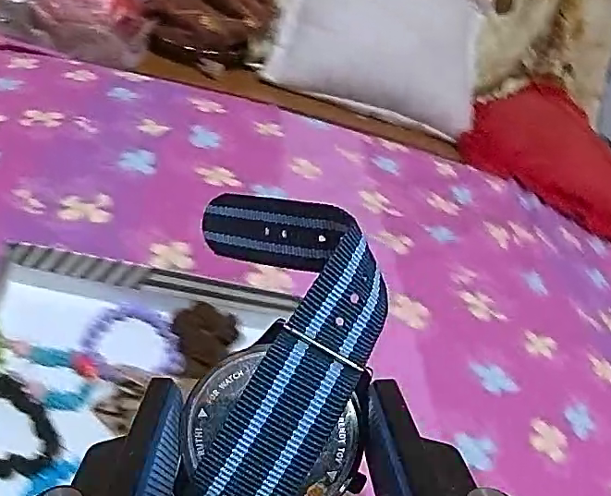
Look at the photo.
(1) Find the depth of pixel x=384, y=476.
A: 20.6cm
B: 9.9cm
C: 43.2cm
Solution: B
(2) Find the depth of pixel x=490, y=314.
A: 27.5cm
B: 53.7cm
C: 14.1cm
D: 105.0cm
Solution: B
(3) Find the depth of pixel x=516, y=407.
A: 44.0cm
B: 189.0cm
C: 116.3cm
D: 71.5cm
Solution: A
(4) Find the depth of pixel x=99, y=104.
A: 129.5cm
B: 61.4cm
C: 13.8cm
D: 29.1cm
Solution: B
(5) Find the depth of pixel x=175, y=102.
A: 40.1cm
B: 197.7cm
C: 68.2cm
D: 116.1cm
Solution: C
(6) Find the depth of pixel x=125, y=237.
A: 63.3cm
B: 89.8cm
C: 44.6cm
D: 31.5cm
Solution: C
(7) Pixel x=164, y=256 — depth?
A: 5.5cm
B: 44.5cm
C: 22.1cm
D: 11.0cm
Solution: B
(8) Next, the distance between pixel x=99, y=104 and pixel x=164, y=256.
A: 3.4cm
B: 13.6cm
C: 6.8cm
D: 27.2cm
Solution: D
